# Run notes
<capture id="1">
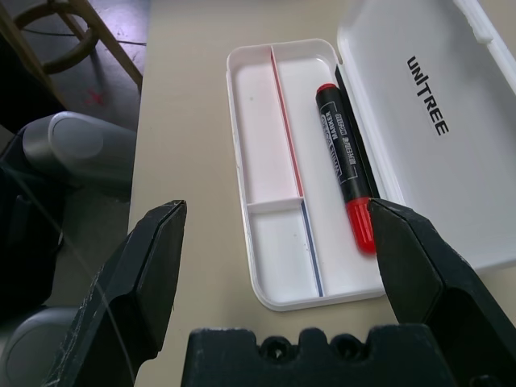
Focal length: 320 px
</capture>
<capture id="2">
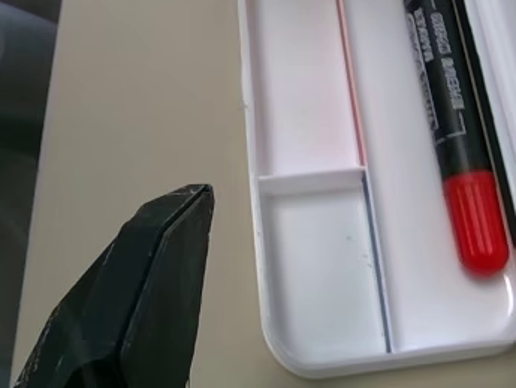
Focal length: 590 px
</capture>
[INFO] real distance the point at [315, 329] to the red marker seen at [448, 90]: 9.4cm
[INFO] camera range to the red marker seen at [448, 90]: 20.0cm
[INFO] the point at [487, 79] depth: 20.1cm
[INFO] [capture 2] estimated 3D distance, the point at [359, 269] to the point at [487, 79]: 8.1cm
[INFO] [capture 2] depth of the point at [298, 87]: 21.7cm
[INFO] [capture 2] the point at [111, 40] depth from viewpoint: 23.7cm
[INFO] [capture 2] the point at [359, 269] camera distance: 19.4cm
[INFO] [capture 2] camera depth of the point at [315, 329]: 19.0cm
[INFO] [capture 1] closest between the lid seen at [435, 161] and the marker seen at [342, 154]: the lid
